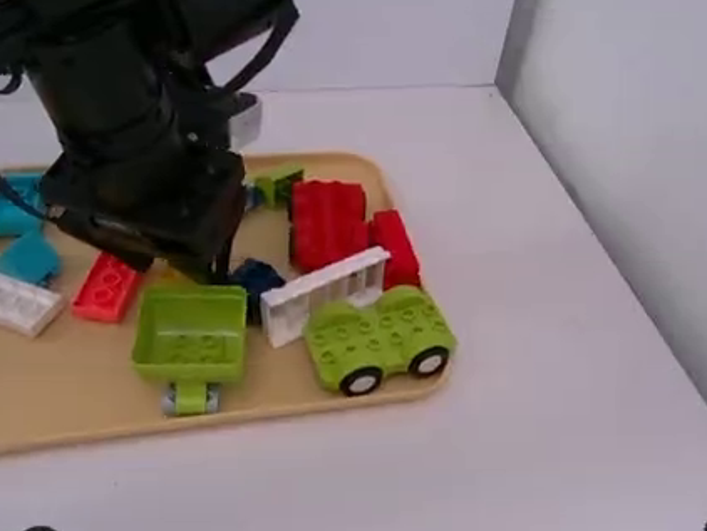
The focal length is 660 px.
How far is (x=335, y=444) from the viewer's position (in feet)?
1.311

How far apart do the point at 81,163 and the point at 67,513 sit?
0.189m

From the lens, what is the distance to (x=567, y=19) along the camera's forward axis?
64.1 cm

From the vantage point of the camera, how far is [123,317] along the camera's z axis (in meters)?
0.454

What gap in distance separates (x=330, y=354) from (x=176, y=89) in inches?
7.36

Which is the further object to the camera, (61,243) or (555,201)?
(555,201)

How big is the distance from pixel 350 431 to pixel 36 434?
18.7 cm

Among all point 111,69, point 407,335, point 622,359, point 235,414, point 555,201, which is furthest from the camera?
point 555,201

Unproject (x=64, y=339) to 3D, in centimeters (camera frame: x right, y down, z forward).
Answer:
(-19.1, 4.9, 43.9)

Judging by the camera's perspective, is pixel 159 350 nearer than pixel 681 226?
Yes

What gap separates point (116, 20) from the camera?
0.965ft

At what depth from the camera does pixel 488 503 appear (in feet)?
1.242

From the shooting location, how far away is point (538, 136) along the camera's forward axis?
2.319 ft

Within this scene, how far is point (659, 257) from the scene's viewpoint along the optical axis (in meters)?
0.526

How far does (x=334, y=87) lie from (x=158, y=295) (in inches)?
14.57

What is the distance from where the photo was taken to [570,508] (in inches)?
14.95

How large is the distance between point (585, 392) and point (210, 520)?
26.2cm

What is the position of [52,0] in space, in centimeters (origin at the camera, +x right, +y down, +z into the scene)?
(-11.3, -10.0, 26.1)

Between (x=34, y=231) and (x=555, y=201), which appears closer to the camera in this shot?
(x=34, y=231)

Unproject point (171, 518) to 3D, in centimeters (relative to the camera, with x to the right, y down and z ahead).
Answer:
(-10.1, 14.0, 35.7)

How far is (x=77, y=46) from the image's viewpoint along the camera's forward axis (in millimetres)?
284

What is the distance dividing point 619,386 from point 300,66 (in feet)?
1.445

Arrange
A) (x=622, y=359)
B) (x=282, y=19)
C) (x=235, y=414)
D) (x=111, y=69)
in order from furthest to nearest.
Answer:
(x=622, y=359), (x=235, y=414), (x=282, y=19), (x=111, y=69)
